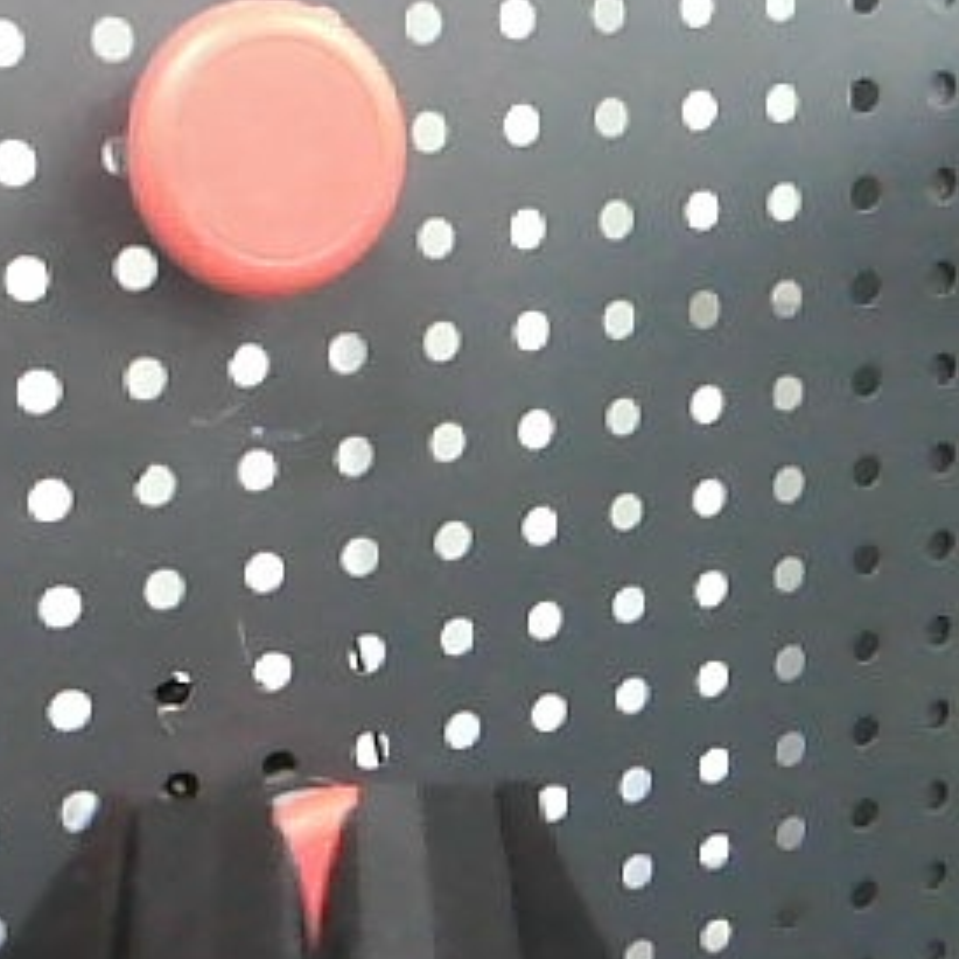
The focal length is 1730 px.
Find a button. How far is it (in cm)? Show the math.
Position in the image: (267, 117)
Endpoints: (266, 1), (266, 295)
Size in the image = 295 - 1 = 294 px
True size: about 3.9 cm
Depth = focal length * true size / size in the image = 1730 * 3.9 / 294 = 22.9 cm
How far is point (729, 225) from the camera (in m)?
0.285
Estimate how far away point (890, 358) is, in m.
0.303
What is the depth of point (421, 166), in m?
0.261
